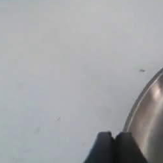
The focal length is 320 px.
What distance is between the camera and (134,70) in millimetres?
266

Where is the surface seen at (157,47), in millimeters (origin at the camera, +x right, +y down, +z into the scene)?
(68, -31, 279)

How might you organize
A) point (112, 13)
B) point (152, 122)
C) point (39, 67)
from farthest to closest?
point (112, 13), point (39, 67), point (152, 122)

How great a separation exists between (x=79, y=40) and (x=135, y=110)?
0.303ft

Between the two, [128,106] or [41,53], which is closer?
[128,106]

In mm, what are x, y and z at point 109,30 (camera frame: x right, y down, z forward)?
(26, -47, 293)

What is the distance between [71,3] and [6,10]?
63 millimetres

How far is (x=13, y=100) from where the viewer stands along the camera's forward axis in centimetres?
25.8

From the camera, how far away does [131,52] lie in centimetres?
27.7

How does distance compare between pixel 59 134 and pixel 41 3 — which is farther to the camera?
pixel 41 3

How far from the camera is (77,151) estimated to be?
0.23 m

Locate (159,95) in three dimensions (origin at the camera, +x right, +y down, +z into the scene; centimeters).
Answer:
(6.1, 1.1, 24.2)

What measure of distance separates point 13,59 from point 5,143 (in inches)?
3.04

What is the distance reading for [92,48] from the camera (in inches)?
11.09

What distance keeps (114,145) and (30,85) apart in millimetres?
170

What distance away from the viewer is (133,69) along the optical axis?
0.27m

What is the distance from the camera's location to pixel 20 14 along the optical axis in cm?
31.2

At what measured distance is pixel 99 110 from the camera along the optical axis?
246 mm

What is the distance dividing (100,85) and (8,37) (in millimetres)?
100

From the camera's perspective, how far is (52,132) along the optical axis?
23.8 centimetres

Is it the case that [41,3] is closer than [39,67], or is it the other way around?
[39,67]

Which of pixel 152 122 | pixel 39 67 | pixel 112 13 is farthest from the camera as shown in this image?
pixel 112 13

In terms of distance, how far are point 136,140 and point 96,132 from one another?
3.1 cm
